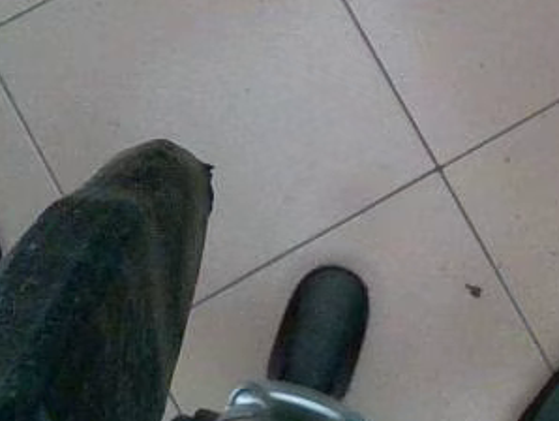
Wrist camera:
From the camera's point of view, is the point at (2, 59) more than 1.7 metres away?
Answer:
No.
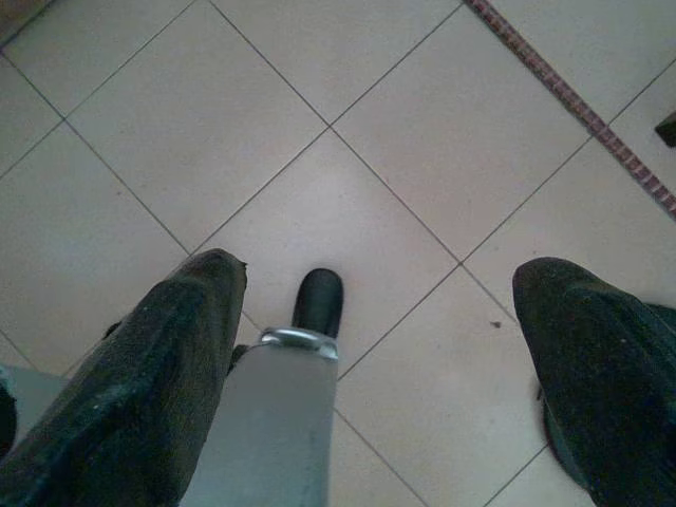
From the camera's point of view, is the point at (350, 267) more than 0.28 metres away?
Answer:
Yes.
